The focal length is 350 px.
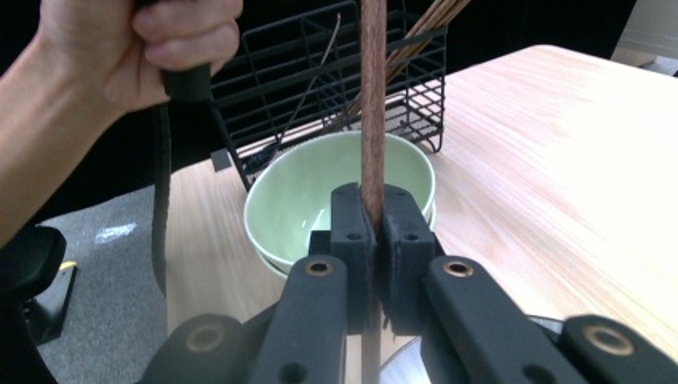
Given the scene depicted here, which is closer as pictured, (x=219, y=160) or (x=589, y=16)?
(x=219, y=160)

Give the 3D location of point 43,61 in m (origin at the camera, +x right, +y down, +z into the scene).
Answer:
(-0.141, -0.062, 0.165)

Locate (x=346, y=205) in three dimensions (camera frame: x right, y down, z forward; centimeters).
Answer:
(0.2, 0.4, 9.6)

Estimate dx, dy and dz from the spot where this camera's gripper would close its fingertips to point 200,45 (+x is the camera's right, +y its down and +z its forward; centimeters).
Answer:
(-7.5, -7.6, 5.4)

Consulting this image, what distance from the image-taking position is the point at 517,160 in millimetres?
341

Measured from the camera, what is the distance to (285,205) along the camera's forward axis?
261 millimetres

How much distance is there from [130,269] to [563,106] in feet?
4.42

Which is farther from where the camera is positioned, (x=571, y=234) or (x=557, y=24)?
(x=557, y=24)

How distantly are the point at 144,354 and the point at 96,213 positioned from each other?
825mm

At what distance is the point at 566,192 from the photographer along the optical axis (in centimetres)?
29.8

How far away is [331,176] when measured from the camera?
27.4cm

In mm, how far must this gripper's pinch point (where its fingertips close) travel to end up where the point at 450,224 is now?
199

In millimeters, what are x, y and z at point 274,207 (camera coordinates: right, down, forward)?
(-46, 12, 252)

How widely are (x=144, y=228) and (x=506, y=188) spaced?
142.2 cm

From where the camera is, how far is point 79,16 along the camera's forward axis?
145 mm

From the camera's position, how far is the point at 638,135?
341mm

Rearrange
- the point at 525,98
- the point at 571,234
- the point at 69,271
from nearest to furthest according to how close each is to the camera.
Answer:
the point at 571,234, the point at 525,98, the point at 69,271

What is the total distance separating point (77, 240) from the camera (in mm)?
1390

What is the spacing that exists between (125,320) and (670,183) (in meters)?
1.28

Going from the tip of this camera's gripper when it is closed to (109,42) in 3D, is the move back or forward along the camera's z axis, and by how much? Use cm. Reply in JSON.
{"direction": "forward", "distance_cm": 4.7}

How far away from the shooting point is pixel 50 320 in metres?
1.10

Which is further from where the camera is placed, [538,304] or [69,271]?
[69,271]

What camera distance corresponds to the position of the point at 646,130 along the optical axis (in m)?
0.34

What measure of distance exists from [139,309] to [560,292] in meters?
1.19

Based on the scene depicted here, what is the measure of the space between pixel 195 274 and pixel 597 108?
17.92 inches

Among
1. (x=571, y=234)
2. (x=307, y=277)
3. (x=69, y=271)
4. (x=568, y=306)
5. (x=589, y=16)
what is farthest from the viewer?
(x=69, y=271)

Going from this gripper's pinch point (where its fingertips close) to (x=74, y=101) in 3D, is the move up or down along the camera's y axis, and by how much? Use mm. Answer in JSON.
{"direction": "up", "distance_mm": 53}
